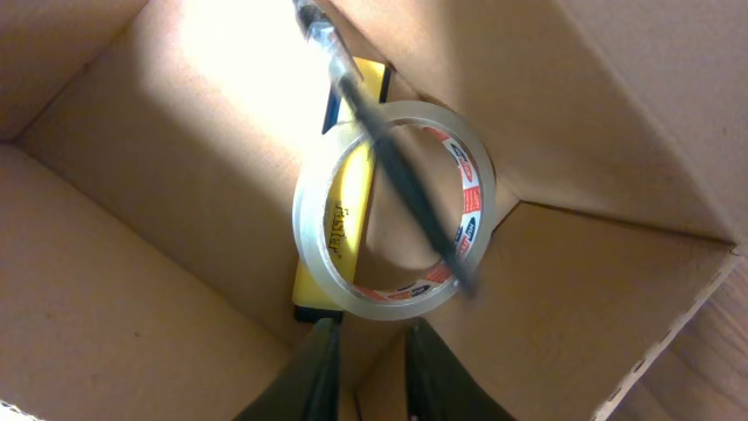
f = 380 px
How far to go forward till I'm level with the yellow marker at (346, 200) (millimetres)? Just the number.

77

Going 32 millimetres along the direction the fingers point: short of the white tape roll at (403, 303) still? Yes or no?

Yes

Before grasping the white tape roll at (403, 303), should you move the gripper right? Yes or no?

Yes

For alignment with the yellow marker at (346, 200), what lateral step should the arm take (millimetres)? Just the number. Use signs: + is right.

-11

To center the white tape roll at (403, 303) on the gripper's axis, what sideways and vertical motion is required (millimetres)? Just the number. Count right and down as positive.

(14, 37)

